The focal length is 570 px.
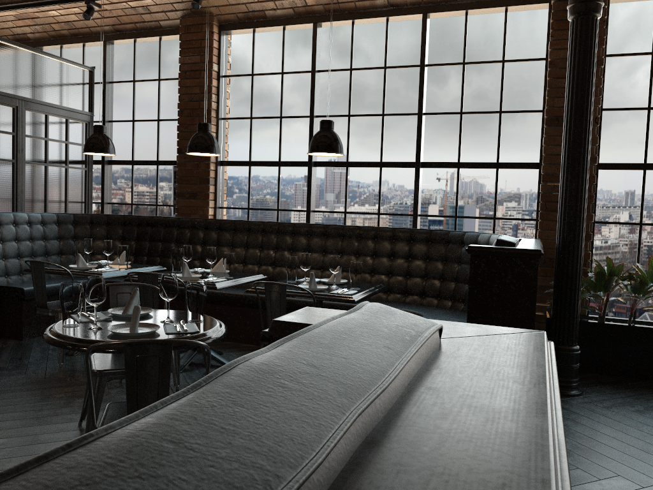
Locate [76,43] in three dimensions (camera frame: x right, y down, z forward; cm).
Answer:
(-331, -267, 748)

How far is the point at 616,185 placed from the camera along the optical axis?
5.39 meters

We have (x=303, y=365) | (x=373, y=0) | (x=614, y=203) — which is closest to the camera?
(x=303, y=365)

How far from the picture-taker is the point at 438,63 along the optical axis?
19.4 feet

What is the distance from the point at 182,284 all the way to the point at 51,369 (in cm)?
127

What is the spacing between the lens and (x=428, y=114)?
597 centimetres

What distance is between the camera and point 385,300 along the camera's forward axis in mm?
5518

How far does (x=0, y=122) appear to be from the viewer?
613 cm

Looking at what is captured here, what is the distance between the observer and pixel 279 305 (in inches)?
150

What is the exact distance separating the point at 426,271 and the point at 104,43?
203 inches

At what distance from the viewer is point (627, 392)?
4485mm

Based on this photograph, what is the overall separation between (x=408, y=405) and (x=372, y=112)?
5858 millimetres

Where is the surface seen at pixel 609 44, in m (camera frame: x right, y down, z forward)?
(2.68, -1.90, 5.36)

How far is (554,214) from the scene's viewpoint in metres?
5.40

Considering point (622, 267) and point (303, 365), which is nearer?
point (303, 365)

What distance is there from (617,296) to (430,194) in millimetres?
2058

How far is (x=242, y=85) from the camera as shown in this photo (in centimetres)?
674

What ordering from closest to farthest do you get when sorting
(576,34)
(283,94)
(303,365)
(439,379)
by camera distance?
(303,365) < (439,379) < (576,34) < (283,94)

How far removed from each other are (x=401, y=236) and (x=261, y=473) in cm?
527

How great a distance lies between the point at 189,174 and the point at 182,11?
1909mm

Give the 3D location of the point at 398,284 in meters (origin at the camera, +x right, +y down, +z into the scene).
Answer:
(0.70, 0.39, 5.50)

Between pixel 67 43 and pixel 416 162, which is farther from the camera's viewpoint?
pixel 67 43
